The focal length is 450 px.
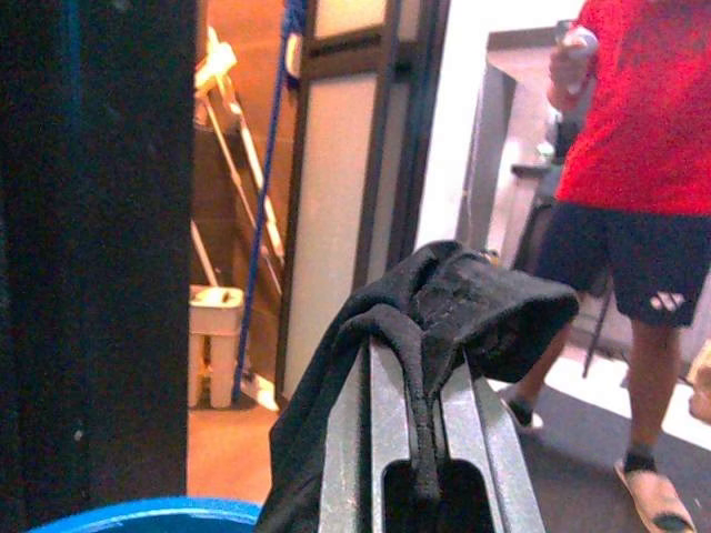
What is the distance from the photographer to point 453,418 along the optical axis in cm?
7.4

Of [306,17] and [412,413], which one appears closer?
[412,413]

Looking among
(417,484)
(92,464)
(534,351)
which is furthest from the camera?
(92,464)

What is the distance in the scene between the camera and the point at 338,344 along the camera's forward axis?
10.4 centimetres

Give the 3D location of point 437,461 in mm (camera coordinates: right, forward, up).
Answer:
(13, 72, -32)

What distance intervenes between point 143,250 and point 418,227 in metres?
0.819

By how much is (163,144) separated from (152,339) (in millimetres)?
169

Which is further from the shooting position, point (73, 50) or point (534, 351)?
point (73, 50)

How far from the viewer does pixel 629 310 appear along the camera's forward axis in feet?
3.564

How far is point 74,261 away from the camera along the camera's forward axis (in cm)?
33.1

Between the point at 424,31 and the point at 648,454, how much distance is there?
1.167 metres

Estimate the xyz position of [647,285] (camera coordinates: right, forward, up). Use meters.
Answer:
(0.677, 1.037, -0.053)

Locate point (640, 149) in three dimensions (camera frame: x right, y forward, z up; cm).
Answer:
(65.6, 102.7, 26.1)

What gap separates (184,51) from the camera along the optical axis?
1.187 feet

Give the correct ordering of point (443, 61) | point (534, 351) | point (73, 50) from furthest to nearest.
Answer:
point (443, 61) → point (73, 50) → point (534, 351)

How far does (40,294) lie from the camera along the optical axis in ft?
1.044

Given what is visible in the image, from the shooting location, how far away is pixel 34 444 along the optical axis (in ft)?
1.118

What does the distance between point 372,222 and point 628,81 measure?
2.213ft

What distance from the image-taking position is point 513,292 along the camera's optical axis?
3.78 inches

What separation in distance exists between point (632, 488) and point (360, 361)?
1.320m

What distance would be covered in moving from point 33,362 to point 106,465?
0.407 feet

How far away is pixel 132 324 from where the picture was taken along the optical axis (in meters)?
0.380

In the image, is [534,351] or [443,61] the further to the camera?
[443,61]
